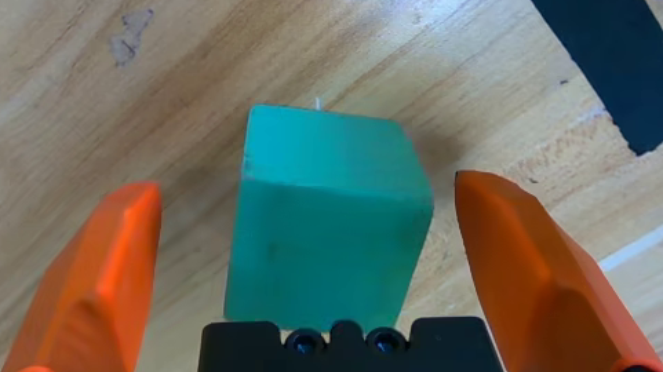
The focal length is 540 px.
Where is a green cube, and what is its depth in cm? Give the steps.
Location: (337, 196)
Edges: (237, 211), (425, 235)
Size in the image = sqrt((425 - 237)^2 + (235 - 211)^2) = 190 px
True size ≈ 3.9 cm
Depth = focal length * true size / size in the image = 540 * 3.9 / 190 = 11.1 cm
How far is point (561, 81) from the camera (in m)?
0.14
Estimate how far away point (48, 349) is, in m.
0.09
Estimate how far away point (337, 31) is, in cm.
13.4
